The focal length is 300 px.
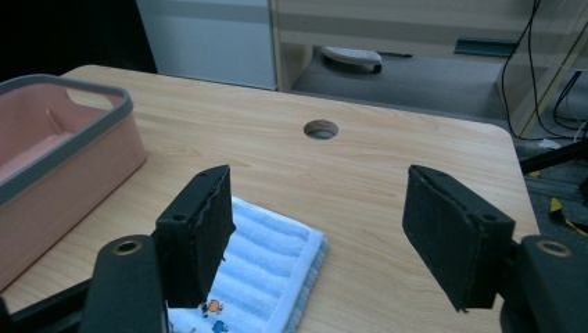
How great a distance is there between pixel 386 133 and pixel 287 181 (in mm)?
160

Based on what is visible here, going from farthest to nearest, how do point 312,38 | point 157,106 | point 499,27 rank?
point 312,38 → point 499,27 → point 157,106

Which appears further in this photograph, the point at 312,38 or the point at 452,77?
the point at 452,77

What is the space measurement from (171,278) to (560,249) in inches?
3.27

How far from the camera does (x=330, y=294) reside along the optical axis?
0.817 ft

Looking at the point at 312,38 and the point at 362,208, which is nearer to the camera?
the point at 362,208

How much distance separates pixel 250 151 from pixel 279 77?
1.234 meters

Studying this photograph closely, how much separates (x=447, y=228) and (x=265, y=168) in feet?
0.993

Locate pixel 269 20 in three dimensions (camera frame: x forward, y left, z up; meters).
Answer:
(1.364, 0.108, 0.663)

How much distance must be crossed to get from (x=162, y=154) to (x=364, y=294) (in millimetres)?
300

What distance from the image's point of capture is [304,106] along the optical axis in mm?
475

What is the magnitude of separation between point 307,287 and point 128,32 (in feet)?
5.060

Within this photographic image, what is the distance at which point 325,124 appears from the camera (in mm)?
436

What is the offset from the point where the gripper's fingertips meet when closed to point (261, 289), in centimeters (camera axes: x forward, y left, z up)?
(12.2, 3.4, -9.0)

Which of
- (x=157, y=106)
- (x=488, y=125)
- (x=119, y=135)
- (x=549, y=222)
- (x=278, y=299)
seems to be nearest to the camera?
(x=278, y=299)

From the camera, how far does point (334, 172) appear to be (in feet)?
1.177

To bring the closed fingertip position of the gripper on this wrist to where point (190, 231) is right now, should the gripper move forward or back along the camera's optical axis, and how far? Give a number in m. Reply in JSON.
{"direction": "back", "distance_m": 0.046}

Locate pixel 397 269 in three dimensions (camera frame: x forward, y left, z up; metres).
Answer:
(0.264, -0.091, -0.091)

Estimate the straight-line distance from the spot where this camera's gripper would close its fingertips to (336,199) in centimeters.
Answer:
22.0

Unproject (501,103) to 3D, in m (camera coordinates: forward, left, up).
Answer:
(1.521, -1.057, 0.319)

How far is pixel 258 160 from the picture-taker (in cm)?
38.2

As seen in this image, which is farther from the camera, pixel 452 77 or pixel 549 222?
pixel 452 77

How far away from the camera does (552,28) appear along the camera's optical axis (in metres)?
1.047

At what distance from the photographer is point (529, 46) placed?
1.101 metres

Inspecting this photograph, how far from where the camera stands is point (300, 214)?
0.314 m

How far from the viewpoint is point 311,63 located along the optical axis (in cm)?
196.4

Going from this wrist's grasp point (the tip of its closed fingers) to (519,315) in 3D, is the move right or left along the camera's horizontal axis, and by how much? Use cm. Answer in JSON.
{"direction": "right", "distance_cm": 3.7}
